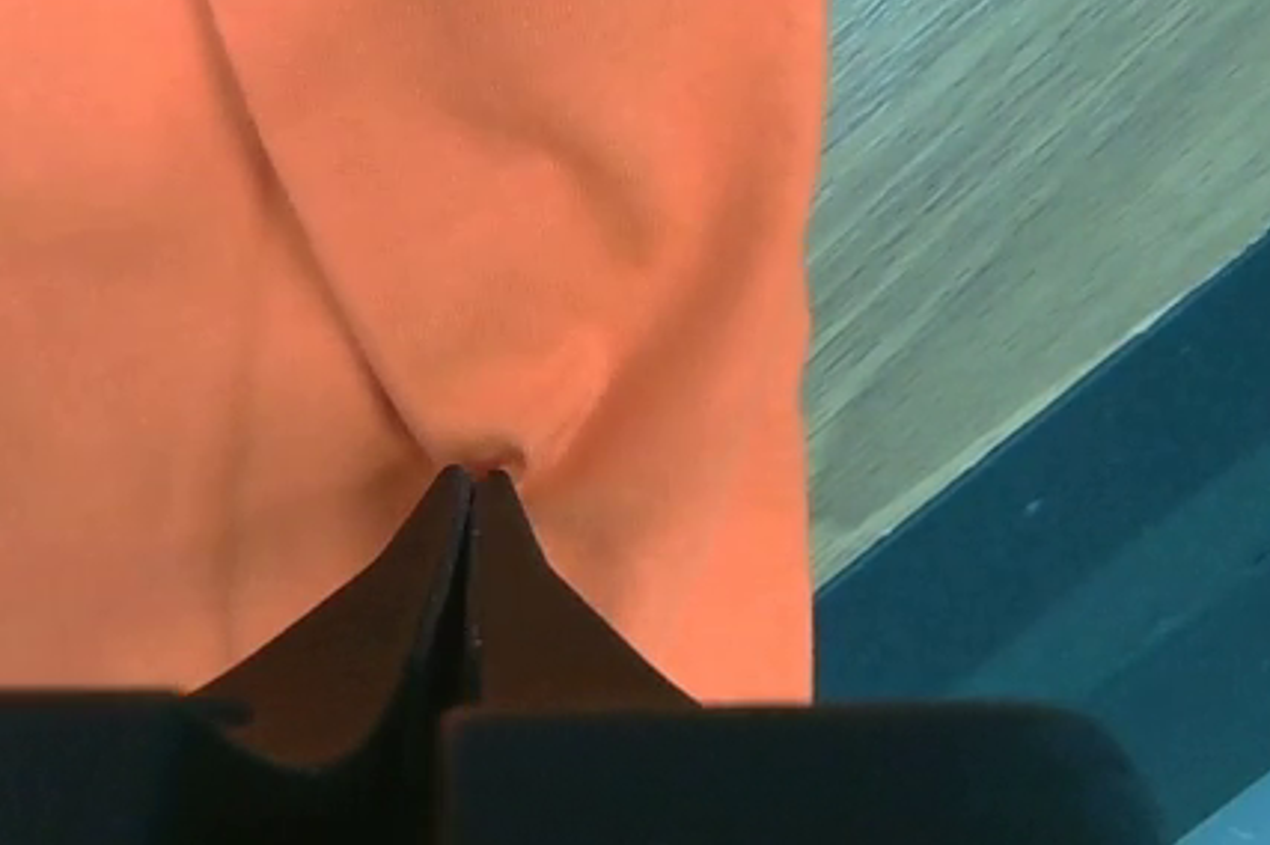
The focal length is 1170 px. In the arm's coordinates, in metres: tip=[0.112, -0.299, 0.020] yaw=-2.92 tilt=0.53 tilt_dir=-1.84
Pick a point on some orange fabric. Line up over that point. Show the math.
Orange fabric: pixel (176, 87)
Where the gripper would land: (463, 459)
Error right in the picture ≈ -0.031 m
Error up in the picture ≈ 0.050 m
Picture right, in the arm's axes = (cos(yaw), sin(yaw)) = (cos(-2.92), sin(-2.92)) = (-0.976, -0.220)
Picture up, in the arm's axes = (-sin(yaw), cos(yaw)) = (0.220, -0.976)
Move = error right × picture right + error up × picture up = -0.031 × (-0.976, -0.220) + 0.050 × (0.220, -0.976) = (0.041, -0.042) m
New position = tip + move = (0.112, -0.299) + (0.041, -0.042) = (0.153, -0.341) m
Distance to move = √(0.041² + (-0.042)²) = 0.059 m
Lined up already (within 0.02 m)? 0.059 ≥ 0.02, so no
